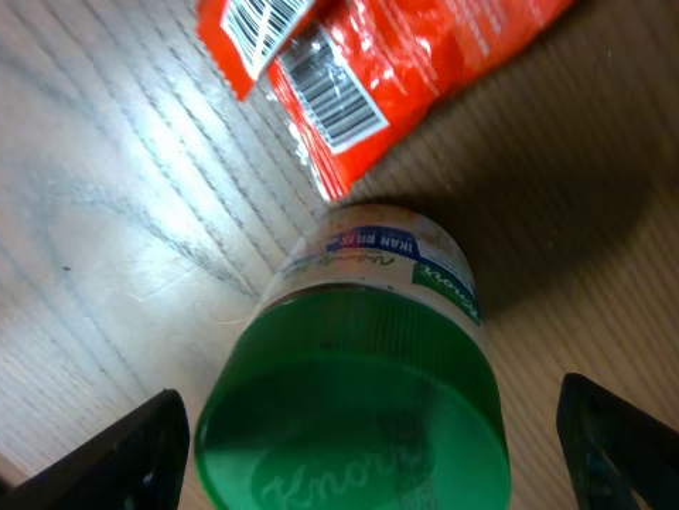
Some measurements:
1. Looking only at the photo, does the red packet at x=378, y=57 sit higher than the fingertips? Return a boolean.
True.
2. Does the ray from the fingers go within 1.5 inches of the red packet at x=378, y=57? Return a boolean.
False
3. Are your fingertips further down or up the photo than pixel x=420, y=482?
The fingertips are further up in the photo.
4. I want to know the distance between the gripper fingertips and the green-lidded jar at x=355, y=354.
I estimate 1.9 centimetres.
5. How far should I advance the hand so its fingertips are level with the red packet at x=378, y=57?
Looks like 4.5 centimetres.
